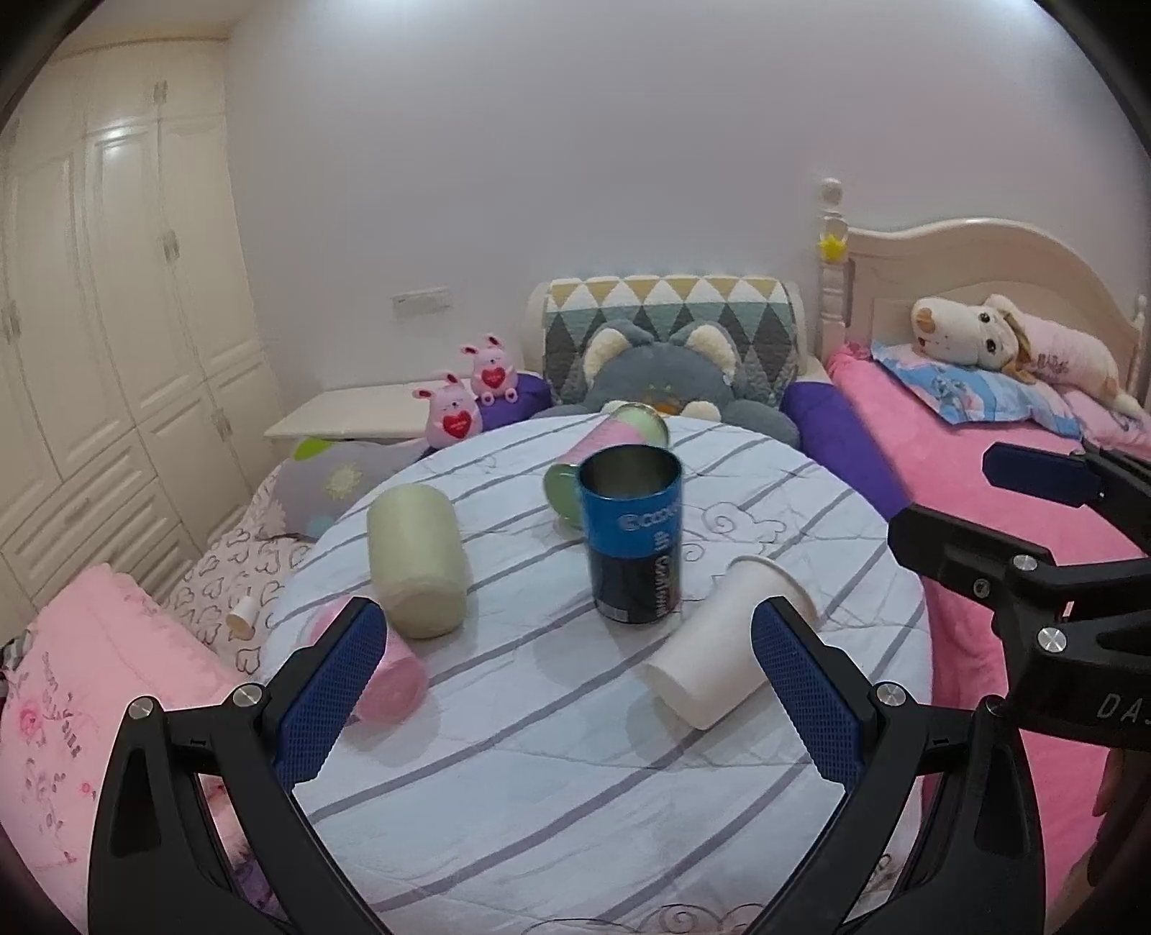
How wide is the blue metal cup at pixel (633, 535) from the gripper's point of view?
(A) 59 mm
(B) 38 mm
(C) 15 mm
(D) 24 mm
(A) 59 mm
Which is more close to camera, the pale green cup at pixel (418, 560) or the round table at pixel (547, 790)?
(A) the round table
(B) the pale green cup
(A) the round table
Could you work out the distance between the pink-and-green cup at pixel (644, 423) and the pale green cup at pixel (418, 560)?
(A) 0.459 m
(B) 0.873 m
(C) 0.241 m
(C) 0.241 m
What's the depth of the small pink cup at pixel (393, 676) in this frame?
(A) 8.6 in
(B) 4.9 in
(A) 8.6 in
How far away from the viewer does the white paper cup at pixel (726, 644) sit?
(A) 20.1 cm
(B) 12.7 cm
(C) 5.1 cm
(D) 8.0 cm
(A) 20.1 cm
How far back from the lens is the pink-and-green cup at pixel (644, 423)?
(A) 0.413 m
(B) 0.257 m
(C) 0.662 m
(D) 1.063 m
(A) 0.413 m
